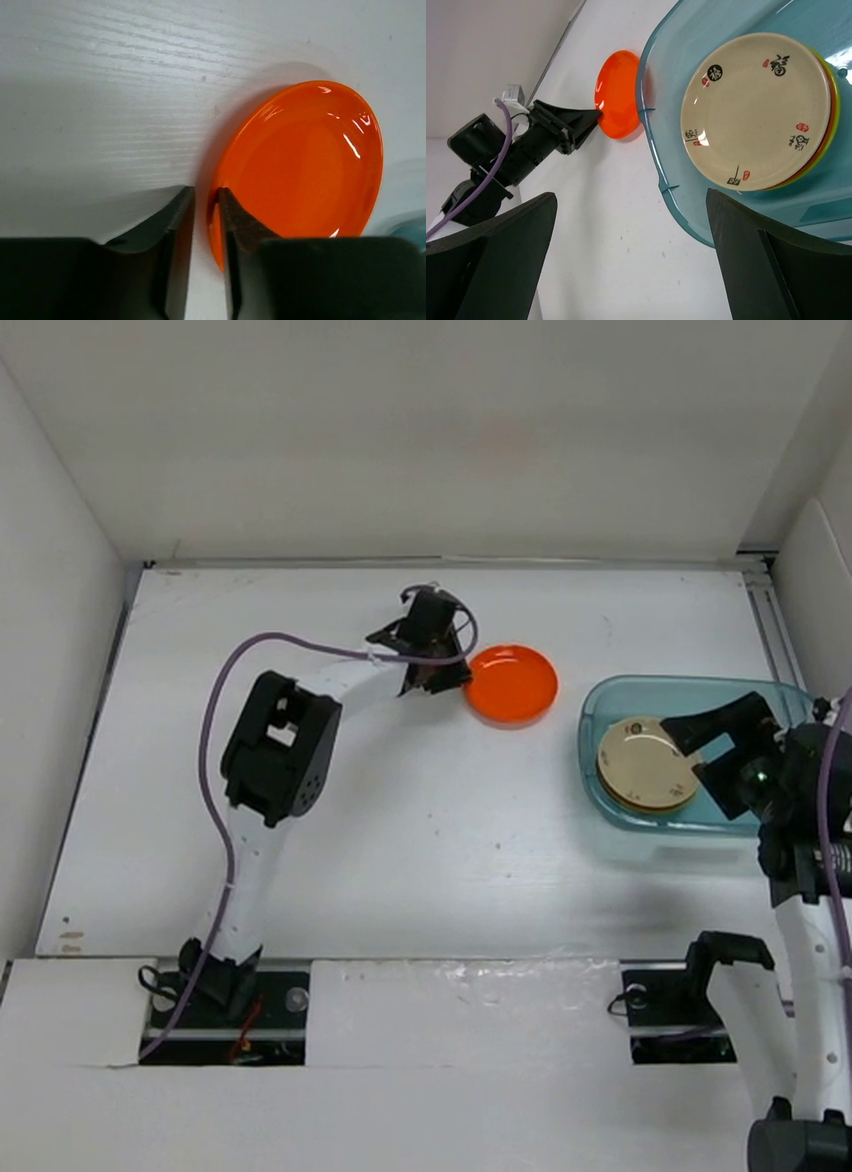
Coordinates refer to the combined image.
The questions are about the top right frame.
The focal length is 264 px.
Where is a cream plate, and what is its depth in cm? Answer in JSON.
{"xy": [757, 112], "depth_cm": 25.5}
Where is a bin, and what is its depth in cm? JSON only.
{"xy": [672, 181], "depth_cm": 29.0}
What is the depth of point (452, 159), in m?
0.90
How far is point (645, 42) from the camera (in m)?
0.42
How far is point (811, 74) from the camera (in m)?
0.21
